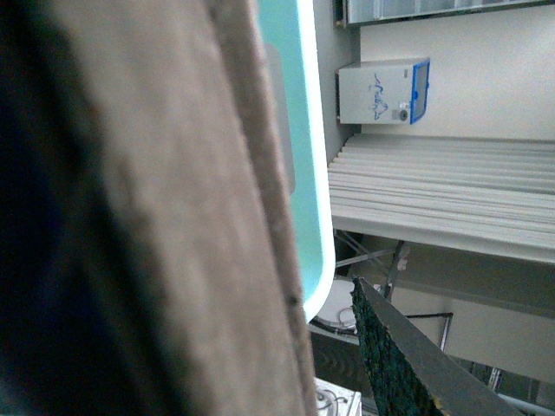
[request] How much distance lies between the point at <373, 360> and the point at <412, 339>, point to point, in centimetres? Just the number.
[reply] 1.6
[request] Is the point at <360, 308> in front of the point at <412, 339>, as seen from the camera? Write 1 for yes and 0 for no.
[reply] 0
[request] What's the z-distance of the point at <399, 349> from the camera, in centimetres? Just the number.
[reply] 7.3
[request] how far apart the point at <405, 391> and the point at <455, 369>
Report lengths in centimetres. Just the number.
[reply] 1.1
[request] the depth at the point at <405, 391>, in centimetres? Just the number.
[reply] 7.1
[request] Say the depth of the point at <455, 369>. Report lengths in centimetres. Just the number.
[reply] 6.8
